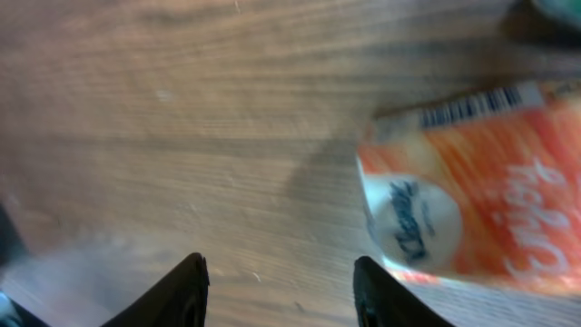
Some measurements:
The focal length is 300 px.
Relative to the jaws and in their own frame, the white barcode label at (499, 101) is 6.0cm right, 5.3cm up and 1.1cm forward.
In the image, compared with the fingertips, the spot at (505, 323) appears lower.
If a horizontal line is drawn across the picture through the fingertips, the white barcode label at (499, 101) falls above it.
